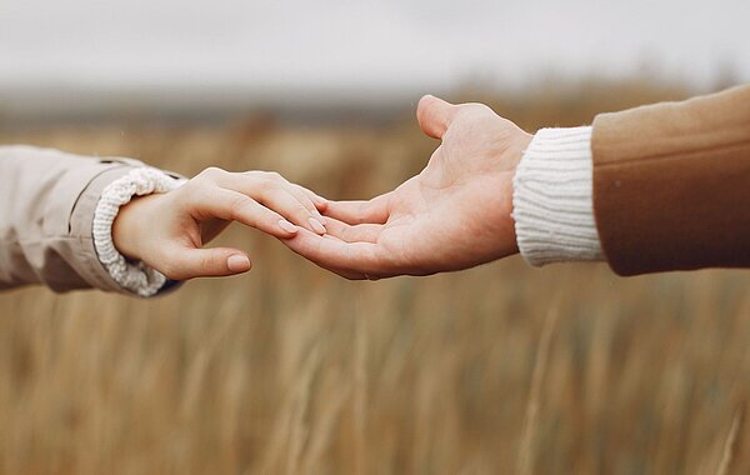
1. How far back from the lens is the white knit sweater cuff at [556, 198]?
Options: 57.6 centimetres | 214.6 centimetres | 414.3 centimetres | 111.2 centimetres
111.2 centimetres
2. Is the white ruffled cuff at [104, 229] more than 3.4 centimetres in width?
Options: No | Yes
Yes
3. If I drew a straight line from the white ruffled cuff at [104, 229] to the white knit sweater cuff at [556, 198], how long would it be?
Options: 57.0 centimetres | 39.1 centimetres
39.1 centimetres
